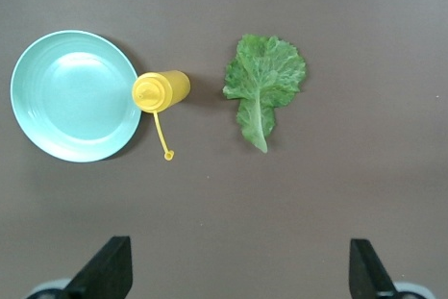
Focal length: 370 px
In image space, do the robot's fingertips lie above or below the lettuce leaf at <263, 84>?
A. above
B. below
B
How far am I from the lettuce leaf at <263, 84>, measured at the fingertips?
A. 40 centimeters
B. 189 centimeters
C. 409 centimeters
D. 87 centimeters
A
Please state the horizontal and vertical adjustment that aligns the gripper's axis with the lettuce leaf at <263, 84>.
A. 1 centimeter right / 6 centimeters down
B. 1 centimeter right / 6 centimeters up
B
